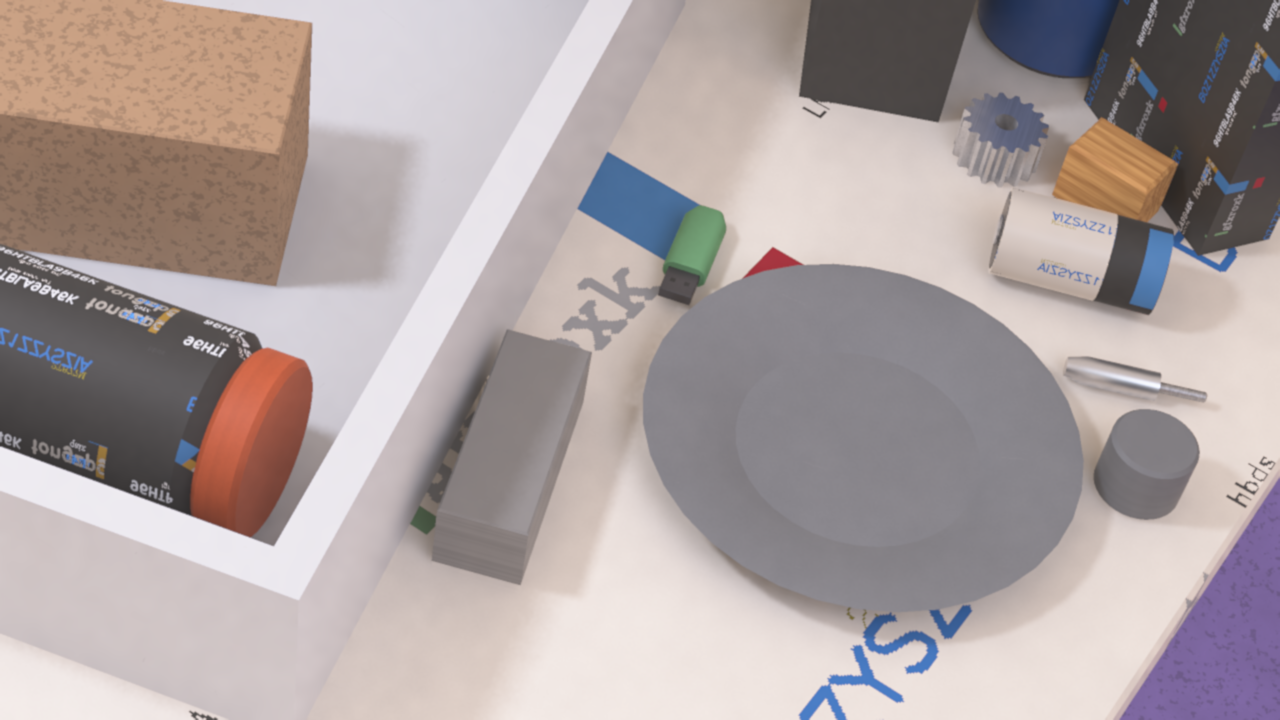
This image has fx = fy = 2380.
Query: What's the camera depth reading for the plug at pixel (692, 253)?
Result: 0.861 m
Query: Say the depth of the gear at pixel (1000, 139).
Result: 0.910 m
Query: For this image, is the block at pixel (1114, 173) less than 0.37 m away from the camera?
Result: No
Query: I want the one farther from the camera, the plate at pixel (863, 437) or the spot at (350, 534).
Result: The plate at pixel (863, 437)
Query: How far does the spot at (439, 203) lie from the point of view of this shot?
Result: 0.871 m
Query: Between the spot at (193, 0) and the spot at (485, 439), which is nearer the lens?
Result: The spot at (485, 439)
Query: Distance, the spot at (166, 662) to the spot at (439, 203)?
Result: 0.229 m
